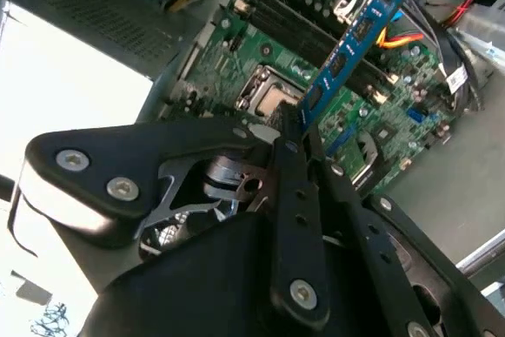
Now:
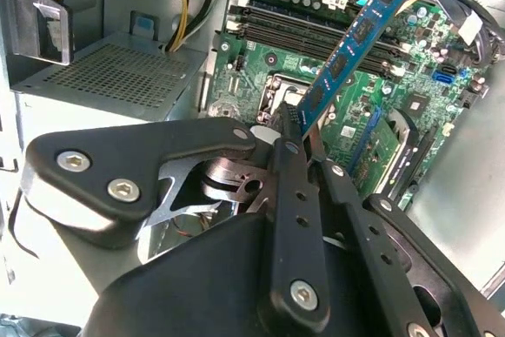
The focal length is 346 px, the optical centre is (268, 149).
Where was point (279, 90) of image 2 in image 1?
[265, 83]
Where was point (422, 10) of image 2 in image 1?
[416, 49]
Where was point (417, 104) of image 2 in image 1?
[386, 133]
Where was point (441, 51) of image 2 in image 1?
[421, 92]
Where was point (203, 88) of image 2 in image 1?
[190, 57]
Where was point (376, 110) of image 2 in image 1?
[349, 127]
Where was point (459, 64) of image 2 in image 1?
[432, 108]
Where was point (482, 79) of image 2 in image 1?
[447, 127]
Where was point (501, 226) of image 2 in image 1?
hidden
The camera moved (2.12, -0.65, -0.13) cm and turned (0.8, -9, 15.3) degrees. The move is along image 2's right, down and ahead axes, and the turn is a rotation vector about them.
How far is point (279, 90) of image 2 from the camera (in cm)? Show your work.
Match in image 1: (265, 83)
Lens distortion: small
Corrected for the turn = (265, 83) rotated by (-0.8, 9, -15.3) degrees = (302, 83)
Disparity in x = 302 - 279 = 23 px
Pixels from centre = 302 - 268 = 34 px
Depth = (focal length * move right - pixels from centre * move ahead) / disparity = (346 * 2.12 - 34 * (-0.13)) / 23 = (733.52 - (-4.42)) / 23 = 737.94 / 23 = 32.1 cm
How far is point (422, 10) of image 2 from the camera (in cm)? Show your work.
Match in image 1: (416, 49)
Lens distortion: small
Corrected for the turn = (416, 49) rotated by (-0.8, 9, -15.3) degrees = (449, 1)
Disparity in x = 449 - 422 = 27 px
Pixels from centre = 449 - 268 = 181 px
Depth = (focal length * move right - pixels from centre * move ahead) / disparity = (346 * 2.12 - 181 * (-0.13)) / 27 = (733.52 - (-23.53)) / 27 = 757.05 / 27 = 28.0 cm
